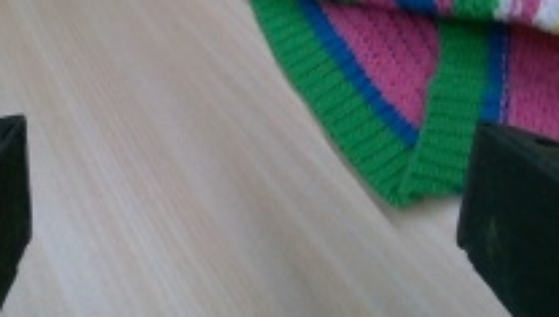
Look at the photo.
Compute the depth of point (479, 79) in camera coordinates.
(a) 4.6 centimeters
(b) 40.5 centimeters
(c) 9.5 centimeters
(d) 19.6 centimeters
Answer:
d
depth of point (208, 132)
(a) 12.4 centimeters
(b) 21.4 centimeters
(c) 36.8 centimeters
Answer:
b
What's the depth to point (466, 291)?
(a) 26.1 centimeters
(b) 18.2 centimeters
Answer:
b
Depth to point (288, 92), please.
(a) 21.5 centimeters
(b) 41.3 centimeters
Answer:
a
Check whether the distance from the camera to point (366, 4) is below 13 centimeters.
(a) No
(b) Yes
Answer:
a
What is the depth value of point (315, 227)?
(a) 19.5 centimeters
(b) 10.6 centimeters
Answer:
a
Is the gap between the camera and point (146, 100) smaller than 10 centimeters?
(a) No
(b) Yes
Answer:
a
